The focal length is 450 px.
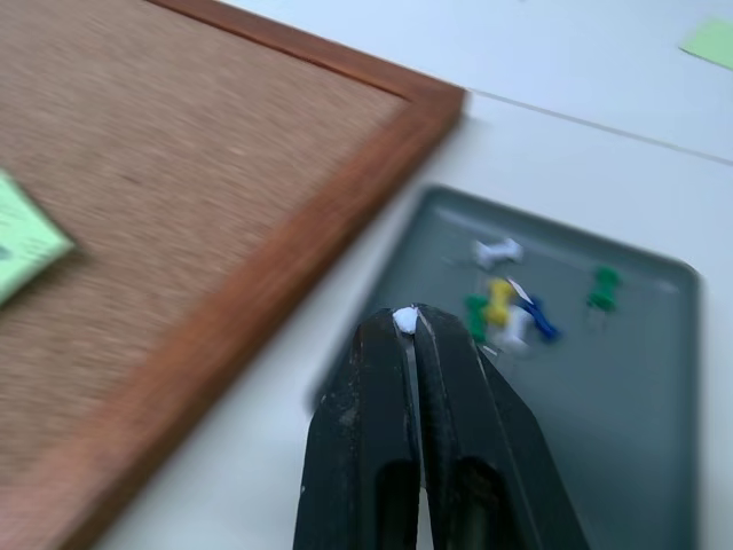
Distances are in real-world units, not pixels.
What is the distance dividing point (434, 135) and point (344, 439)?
0.495 ft

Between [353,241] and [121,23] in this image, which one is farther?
[121,23]

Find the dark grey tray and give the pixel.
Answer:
(641, 378)

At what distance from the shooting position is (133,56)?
0.658 ft

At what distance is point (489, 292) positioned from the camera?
0.512 feet

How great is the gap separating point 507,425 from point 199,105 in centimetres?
17.1

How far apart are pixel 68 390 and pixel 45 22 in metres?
0.201

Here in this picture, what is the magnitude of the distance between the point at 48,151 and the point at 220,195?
69 mm

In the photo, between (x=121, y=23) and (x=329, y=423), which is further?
(x=121, y=23)

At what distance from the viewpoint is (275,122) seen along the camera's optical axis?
0.178 m

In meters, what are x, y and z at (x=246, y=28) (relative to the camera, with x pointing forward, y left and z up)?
(0.221, 0.056, 0.122)

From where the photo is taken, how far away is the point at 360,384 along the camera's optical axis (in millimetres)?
68

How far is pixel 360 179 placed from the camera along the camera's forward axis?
0.531 feet

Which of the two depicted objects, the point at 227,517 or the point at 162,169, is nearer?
the point at 227,517

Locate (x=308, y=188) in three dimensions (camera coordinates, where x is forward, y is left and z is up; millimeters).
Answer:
(157, 18, 30)

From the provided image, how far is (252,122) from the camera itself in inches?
6.99

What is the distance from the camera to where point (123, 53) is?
0.202 meters

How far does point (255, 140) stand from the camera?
0.171 metres
